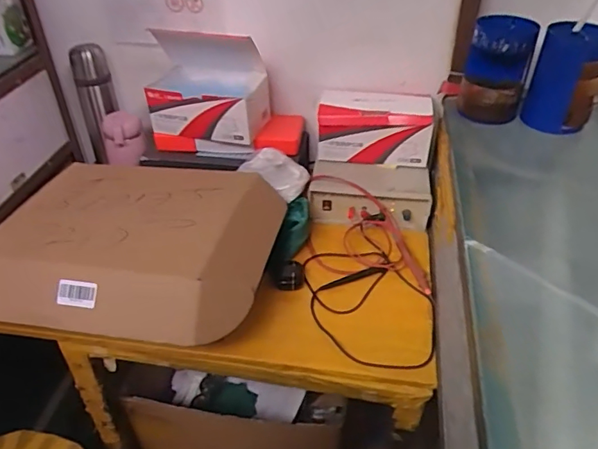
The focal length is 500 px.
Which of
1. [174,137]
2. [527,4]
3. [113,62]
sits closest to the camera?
[527,4]

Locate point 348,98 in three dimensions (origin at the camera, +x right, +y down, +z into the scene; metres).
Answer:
(0.083, -0.214, 0.849)

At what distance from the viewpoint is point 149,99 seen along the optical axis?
33.05 inches

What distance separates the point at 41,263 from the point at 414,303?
1.623 feet

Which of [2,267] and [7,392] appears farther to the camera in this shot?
[7,392]

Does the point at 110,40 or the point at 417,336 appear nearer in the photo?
the point at 417,336

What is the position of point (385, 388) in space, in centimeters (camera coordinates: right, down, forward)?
(10.8, 20.6, 62.9)

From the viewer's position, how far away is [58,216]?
0.704 metres

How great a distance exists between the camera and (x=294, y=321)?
2.247 feet

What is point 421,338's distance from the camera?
0.661m

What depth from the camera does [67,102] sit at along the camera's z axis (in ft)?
3.098

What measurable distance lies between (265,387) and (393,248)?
0.424 meters

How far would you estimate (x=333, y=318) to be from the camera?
694 millimetres

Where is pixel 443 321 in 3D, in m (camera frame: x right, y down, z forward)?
(0.183, 0.123, 0.637)

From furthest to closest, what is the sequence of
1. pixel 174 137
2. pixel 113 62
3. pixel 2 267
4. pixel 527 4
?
pixel 113 62 > pixel 174 137 > pixel 527 4 > pixel 2 267

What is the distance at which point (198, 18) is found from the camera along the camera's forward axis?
86.3 cm

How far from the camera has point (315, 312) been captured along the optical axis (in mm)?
698

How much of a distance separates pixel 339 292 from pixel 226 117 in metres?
0.331

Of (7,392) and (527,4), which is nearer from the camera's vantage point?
(527,4)

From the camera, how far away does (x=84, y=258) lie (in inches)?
24.49

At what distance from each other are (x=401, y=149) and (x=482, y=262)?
1.098 feet

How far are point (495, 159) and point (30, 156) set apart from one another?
78.8 cm

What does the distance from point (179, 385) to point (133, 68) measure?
0.630m
